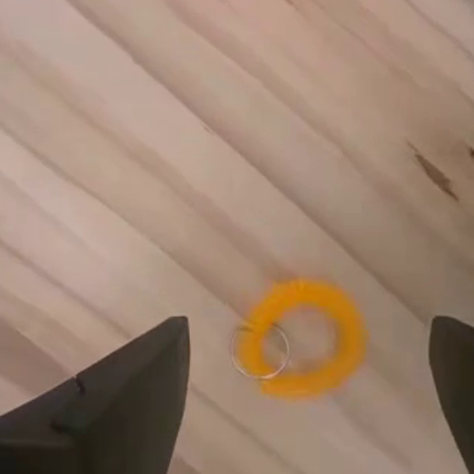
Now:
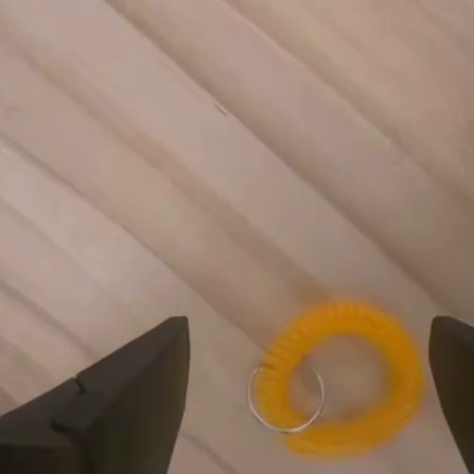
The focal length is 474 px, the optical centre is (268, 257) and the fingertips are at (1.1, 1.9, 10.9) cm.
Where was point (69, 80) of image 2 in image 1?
[83, 105]
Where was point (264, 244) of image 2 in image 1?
[241, 234]
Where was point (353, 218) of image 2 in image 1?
[312, 214]
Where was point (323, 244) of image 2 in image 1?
[288, 234]
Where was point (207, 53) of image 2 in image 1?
[194, 82]
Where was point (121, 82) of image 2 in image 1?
[125, 106]
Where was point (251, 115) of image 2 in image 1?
[230, 133]
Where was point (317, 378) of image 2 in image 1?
[283, 338]
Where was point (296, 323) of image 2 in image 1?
[267, 296]
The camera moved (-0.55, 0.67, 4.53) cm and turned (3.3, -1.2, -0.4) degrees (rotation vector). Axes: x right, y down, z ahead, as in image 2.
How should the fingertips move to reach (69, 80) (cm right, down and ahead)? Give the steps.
Same point in image 1: (83, 105)
Lens distortion: small
Corrected for the turn = (83, 105) rotated by (-3.3, 1.2, 0.4) degrees = (98, 134)
Shift in y = 134 - 80 = 54 px
Pixels from centre = 134 - 257 = -123 px
Depth = (focal length * move down - pixels from centre * move ahead) / shift = (474 * 0.67 - (-123) * 4.53) / 54 = (317.58 - (-557.19)) / 54 = 874.77 / 54 = 16.2 cm
Right of the camera = (x - centre x) * depth / focal length = (69 - 268) * 16.2 / 474 = -6.8 cm
Down from the camera = (y - centre y) * depth / focal length = (80 - 257) * 16.2 / 474 = -6.0 cm
From the fingertips = (right, down, depth) - fingertips = (-6.8, -6.0, 16.2) - (1.1, 1.9, 10.9) = (-7.9, -7.9, 5.3) cm
Would closing now pinch that exact spot? no
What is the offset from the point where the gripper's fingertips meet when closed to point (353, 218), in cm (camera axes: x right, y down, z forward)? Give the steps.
Same point in image 1: (312, 214)
Lens distortion: small
Corrected for the turn = (312, 214) rotated by (-3.3, 1.2, 0.4) degrees = (322, 242)
Shift in x = 322 - 353 = -31 px
Pixels from centre = 322 - 268 = 54 px
Depth = (focal length * move right - pixels from centre * move ahead) / shift = (474 * (-0.55) - 54 * 4.53) / (-31) = (-260.7 - 244.62) / (-31) = -505.32 / (-31) = 16.3 cm
Right of the camera = (x - centre x) * depth / focal length = (353 - 268) * 16.3 / 474 = 2.9 cm
Down from the camera = (y - centre y) * depth / focal length = (218 - 257) * 16.3 / 474 = -1.3 cm
From the fingertips = (right, down, depth) - fingertips = (2.9, -1.3, 16.3) - (1.1, 1.9, 10.9) = (1.8, -3.2, 5.4) cm
Would closing now pinch that exact spot? no
